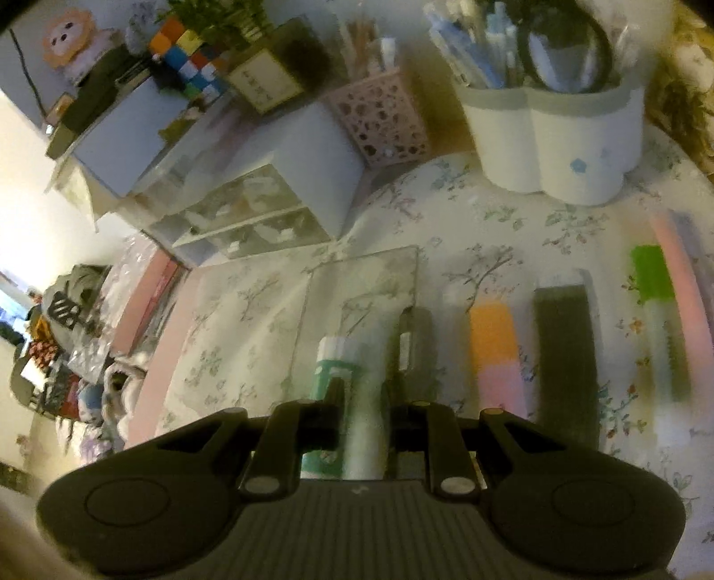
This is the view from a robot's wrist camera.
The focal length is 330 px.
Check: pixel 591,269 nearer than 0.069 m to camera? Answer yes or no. No.
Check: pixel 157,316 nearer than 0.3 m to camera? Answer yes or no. No.
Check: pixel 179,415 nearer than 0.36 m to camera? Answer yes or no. Yes.
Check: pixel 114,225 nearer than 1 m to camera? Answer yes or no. Yes.
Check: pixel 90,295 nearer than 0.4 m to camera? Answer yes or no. No.
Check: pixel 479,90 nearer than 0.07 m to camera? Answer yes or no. No.
